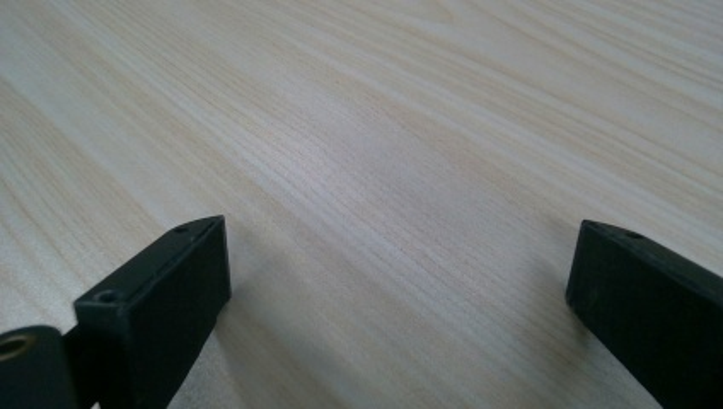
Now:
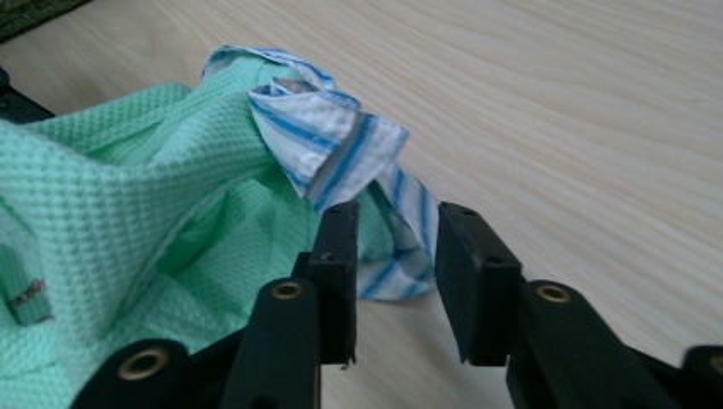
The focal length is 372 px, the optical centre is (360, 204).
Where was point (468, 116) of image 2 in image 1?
out of view
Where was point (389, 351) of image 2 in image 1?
[371, 30]
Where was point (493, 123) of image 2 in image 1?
out of view
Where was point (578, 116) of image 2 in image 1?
out of view
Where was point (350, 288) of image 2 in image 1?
on the gripper
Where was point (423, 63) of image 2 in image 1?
out of view
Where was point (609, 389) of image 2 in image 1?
on the gripper
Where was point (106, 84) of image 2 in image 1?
out of view
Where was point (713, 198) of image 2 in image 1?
out of view
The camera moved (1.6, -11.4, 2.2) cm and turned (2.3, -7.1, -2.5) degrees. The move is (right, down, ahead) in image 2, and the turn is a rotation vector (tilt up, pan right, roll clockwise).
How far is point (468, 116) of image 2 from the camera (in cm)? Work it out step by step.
In image 1: out of view, so can't triangulate
Depth by eye ≈ 17.6 cm
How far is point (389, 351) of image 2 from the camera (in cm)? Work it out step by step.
In image 1: (371, 30)
Lens distortion: small
Corrected for the turn = (371, 30) rotated by (-2.3, 7.1, 2.5) degrees = (424, 47)
Shift in y = 47 - 351 = -304 px
Pixels from centre = 47 - 204 = -157 px
Depth = (focal length × move down - pixels from centre × move ahead) / shift = (372 × (-11.4) - (-157) × 2.2) / (-304) = (-4240.8 - (-345.4)) / (-304) = -3895.4 / (-304) = 12.8 cm
